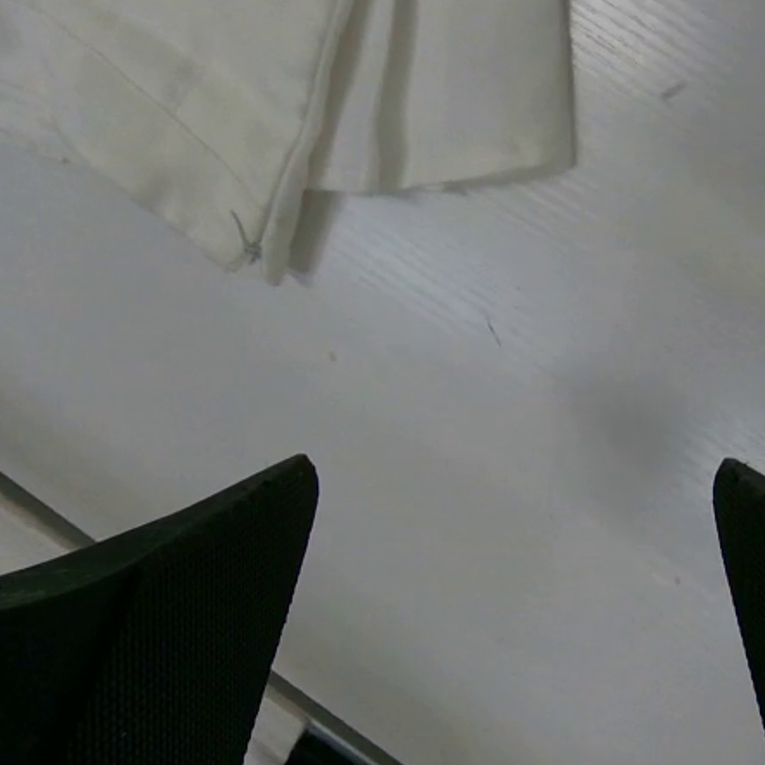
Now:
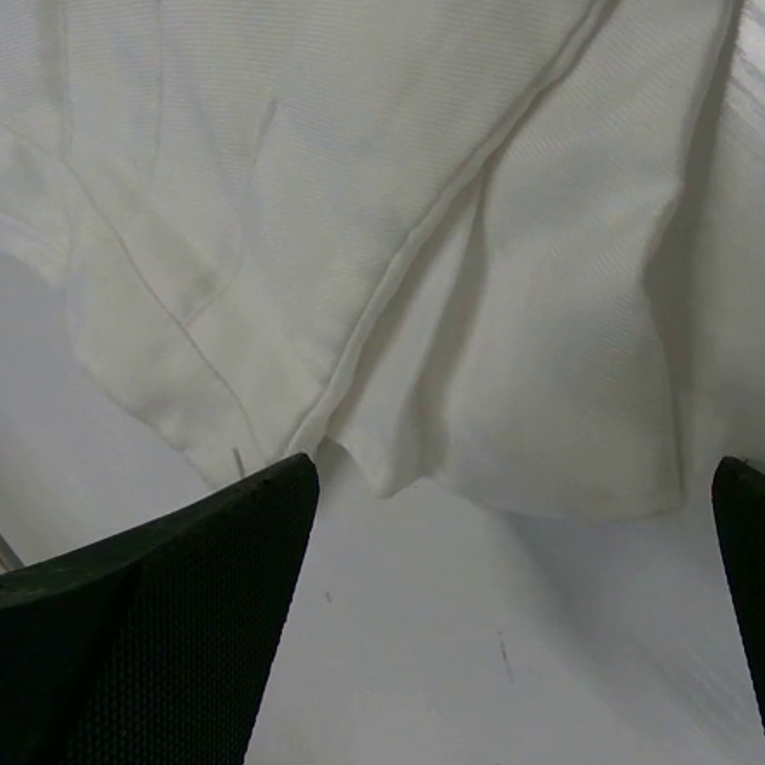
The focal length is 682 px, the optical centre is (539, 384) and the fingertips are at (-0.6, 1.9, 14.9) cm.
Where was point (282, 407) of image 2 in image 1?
[269, 154]
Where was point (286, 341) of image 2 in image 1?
[262, 99]
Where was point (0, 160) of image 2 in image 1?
out of view
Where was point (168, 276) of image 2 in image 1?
[151, 73]
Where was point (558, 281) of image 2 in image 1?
out of view
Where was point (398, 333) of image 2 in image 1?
[358, 54]
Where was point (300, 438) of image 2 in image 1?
[288, 182]
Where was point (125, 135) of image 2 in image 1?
out of view
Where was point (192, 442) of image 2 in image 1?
[193, 221]
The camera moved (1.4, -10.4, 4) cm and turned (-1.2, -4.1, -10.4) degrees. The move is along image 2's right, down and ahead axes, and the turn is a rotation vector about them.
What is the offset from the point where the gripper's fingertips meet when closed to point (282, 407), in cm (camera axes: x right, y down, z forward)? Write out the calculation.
Match in image 1: (269, 154)
Lens distortion: small
Without the rotation = (269, 154) rotated by (1.2, 4.1, 10.4) degrees = (368, 103)
Parallax in y = 103 - 407 = -304 px
Pixels from centre = 103 - 384 = -281 px
Depth = (focal length * move down - pixels from centre * move ahead) / parallax = (682 * (-10.4) - (-281) * 4) / (-304) = (-7092.8 - (-1124)) / (-304) = -5968.8 / (-304) = 19.6 cm
Right of the camera = (x - centre x) * depth / focal length = (282 - 539) * 19.6 / 682 = -7.4 cm
Down from the camera = (y - centre y) * depth / focal length = (407 - 384) * 19.6 / 682 = 0.7 cm
From the fingertips = (right, down, depth) - fingertips = (-7.4, 0.7, 19.6) - (-0.6, 1.9, 14.9) = (-6.8, -1.2, 4.7) cm
Would closing now pinch that exact spot? no
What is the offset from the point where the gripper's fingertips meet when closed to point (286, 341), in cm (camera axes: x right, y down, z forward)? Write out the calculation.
Match in image 1: (262, 99)
Lens distortion: small
Without the rotation = (262, 99) rotated by (1.2, 4.1, 10.4) degrees = (371, 48)
Parallax in y = 48 - 341 = -293 px
Pixels from centre = 48 - 384 = -336 px
Depth = (focal length * move down - pixels from centre * move ahead) / parallax = (682 * (-10.4) - (-336) * 4) / (-293) = (-7092.8 - (-1344)) / (-293) = -5748.8 / (-293) = 19.6 cm
Right of the camera = (x - centre x) * depth / focal length = (286 - 539) * 19.6 / 682 = -7.3 cm
Down from the camera = (y - centre y) * depth / focal length = (341 - 384) * 19.6 / 682 = -1.2 cm
From the fingertips = (right, down, depth) - fingertips = (-7.3, -1.2, 19.6) - (-0.6, 1.9, 14.9) = (-6.7, -3.1, 4.7) cm
Would closing now pinch that exact spot? no
